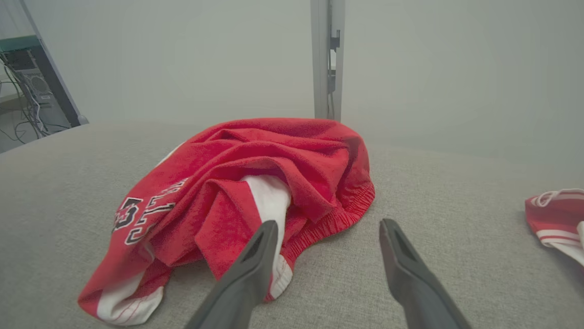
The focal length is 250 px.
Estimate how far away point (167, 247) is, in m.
0.153
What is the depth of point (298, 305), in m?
0.168
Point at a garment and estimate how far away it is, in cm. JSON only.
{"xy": [243, 174], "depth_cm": 16.5}
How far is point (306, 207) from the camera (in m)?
0.183
